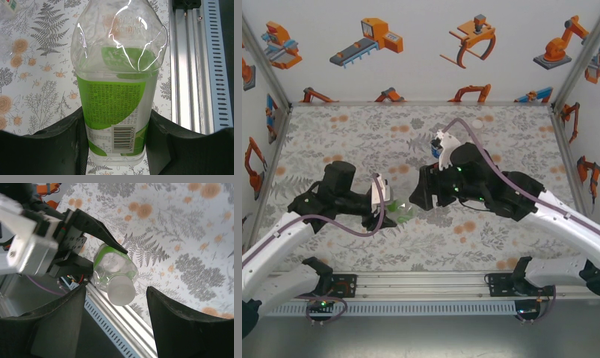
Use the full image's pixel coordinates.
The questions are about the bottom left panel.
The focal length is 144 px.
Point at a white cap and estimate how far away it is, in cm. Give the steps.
Location: (120, 291)
Endpoints: (114, 276), (126, 304)
Apparent size = √((126 − 114)² + (304 − 276)²) = 30 px
Real size ≈ 3.5 cm
Depth = focal length × real size ÷ apparent size = 144 × 3.5 ÷ 30 = 16.8 cm
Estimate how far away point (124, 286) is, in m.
0.16
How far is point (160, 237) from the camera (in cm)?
41.2
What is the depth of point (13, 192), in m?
0.17
